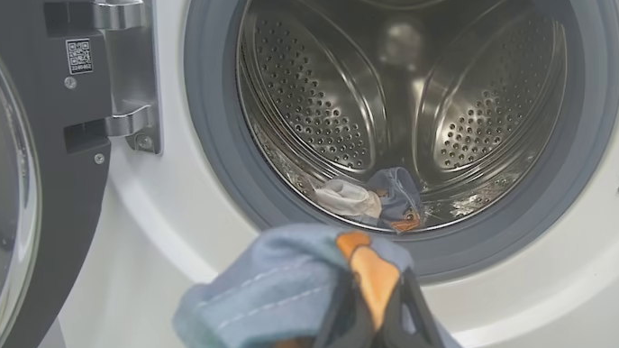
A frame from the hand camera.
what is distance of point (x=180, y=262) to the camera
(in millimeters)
386 millimetres
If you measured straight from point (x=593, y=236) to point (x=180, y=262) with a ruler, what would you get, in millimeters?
343 millimetres
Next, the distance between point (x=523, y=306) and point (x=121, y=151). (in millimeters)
354 millimetres
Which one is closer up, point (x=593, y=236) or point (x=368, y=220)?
point (x=593, y=236)
